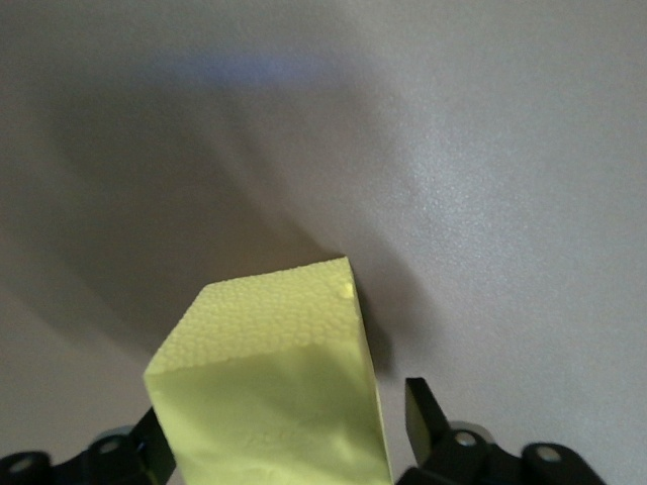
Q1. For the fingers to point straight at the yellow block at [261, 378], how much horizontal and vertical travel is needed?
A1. 1 centimeter left, 3 centimeters up

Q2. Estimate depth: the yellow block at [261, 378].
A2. 10 centimeters

